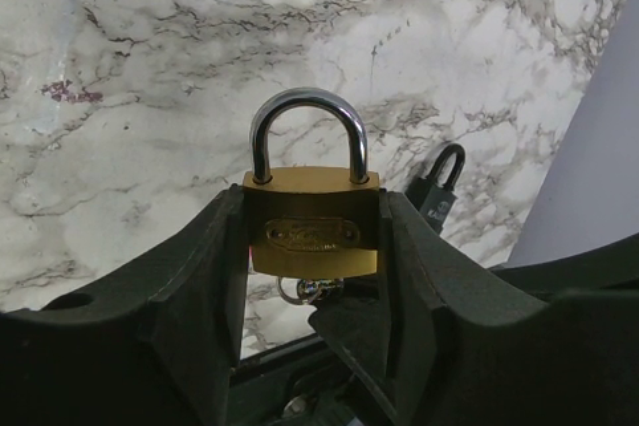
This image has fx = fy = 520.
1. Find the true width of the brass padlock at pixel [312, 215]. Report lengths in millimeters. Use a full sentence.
The real width of the brass padlock at pixel [312, 215] is roughly 36 mm.
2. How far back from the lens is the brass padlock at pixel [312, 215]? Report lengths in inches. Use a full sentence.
The brass padlock at pixel [312, 215] appears at a camera distance of 5.4 in.
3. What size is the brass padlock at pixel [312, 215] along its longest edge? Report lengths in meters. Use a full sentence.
In the real world, the longest dimension of the brass padlock at pixel [312, 215] is about 0.052 m.
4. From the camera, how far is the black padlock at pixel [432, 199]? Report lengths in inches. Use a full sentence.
Looking through the camera, the black padlock at pixel [432, 199] is about 17.4 in away.
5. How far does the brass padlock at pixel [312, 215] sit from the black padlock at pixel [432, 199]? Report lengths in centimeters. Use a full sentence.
From the black padlock at pixel [432, 199] to the brass padlock at pixel [312, 215] it is 31.8 cm.
